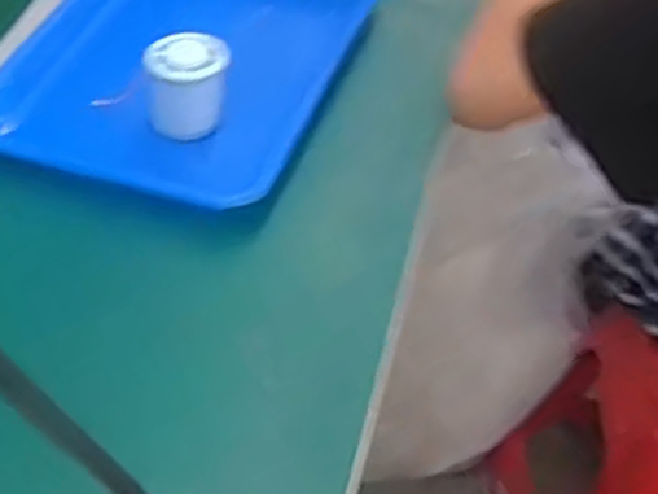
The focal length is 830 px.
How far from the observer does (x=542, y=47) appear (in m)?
0.889

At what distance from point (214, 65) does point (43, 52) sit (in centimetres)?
17.8

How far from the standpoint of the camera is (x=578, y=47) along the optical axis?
86.2 cm

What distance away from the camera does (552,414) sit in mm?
1148

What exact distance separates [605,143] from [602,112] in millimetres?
28

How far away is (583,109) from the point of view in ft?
2.888

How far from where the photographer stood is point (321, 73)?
0.698 m

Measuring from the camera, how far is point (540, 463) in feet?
3.807

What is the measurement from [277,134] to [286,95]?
4.5 centimetres

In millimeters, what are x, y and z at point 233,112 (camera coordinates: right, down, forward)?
(-80, -106, 684)

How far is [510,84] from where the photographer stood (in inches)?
24.49

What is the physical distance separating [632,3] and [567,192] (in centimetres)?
19.4

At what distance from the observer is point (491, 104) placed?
631 mm

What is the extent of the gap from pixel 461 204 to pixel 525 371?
0.283 metres

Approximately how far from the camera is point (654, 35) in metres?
0.796

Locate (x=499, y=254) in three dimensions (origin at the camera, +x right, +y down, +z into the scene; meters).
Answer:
(0.159, 0.013, 0.921)

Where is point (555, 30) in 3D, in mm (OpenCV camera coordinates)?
(189, -190, 873)
